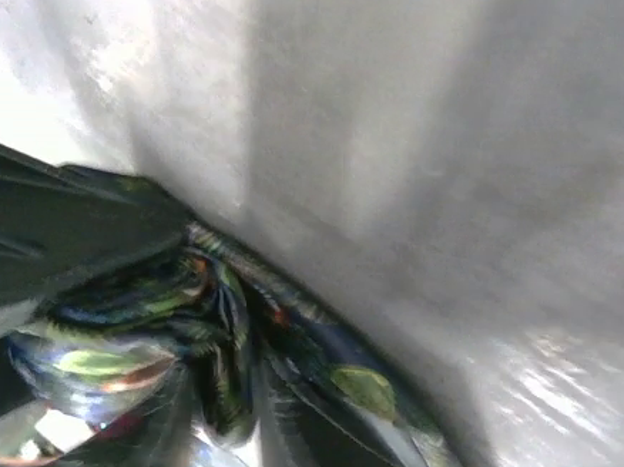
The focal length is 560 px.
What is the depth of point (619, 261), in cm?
6.7
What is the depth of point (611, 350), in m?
0.078
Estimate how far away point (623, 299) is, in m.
0.070
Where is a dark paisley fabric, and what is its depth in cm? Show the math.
Location: (198, 306)
Opposite edges: (229, 443), (256, 258)
Size in pixels = √((256 − 229)² + (443 − 258)²) = 187 px
Actual size ≈ 4.7 cm
Distance from the camera = focal length × actual size / size in pixels = 560 × 4.7 / 187 = 14.1 cm
